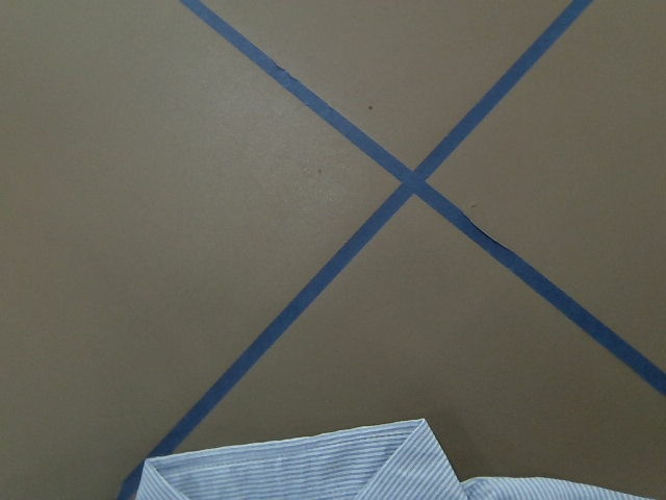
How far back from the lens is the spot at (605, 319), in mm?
263 millimetres.

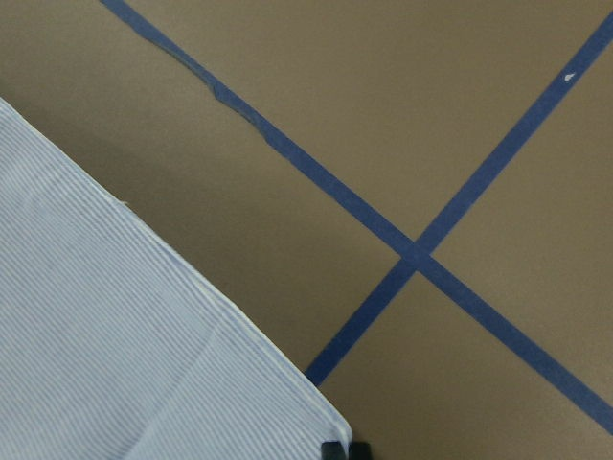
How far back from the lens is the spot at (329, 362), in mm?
221 millimetres.

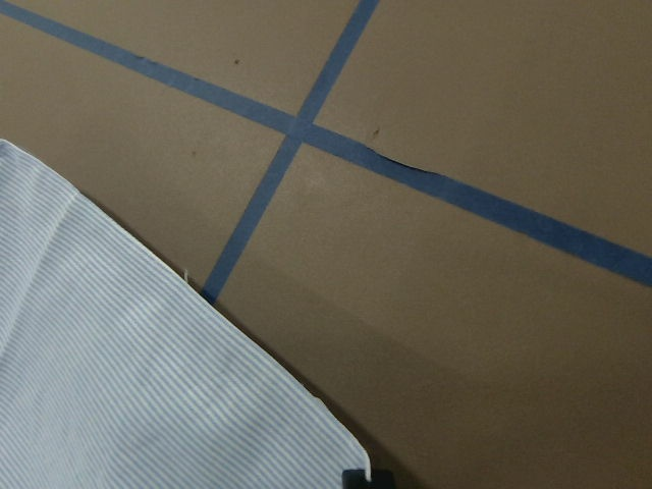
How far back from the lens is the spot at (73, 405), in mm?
234 millimetres.

